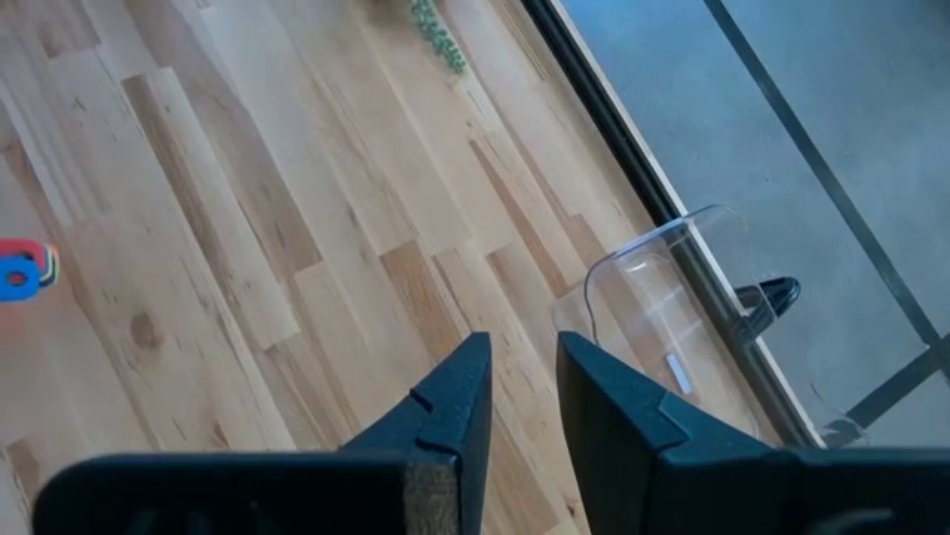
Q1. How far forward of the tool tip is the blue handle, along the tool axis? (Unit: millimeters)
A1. 212 mm from the fingertips.

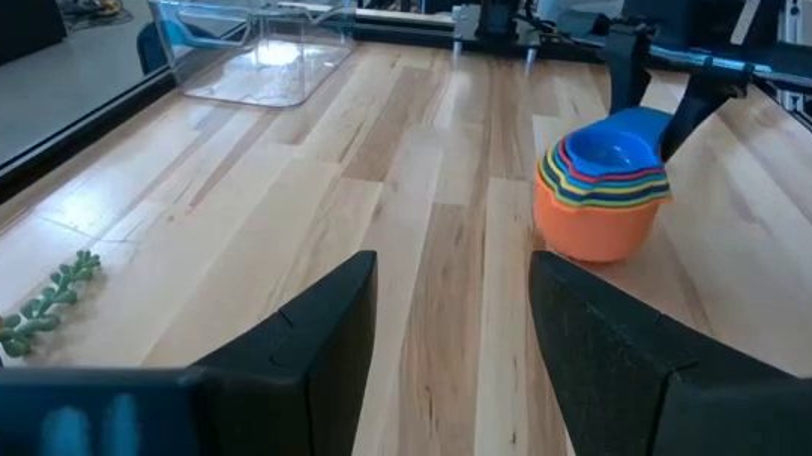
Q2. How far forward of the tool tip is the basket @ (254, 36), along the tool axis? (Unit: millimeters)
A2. 412 mm from the fingertips.

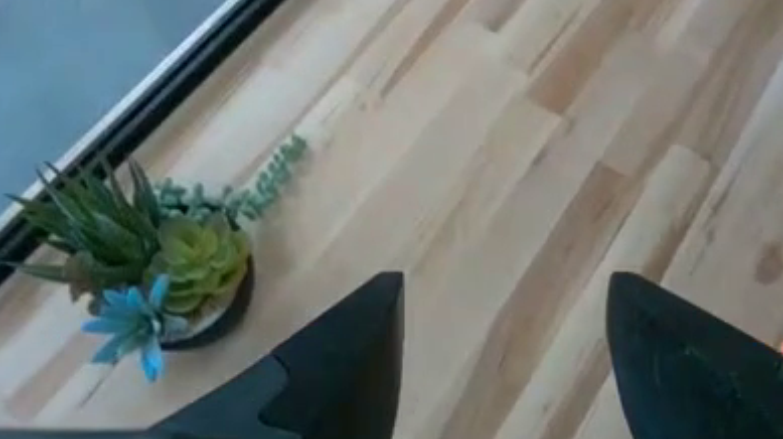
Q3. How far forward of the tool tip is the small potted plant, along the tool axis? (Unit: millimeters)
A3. 276 mm from the fingertips.

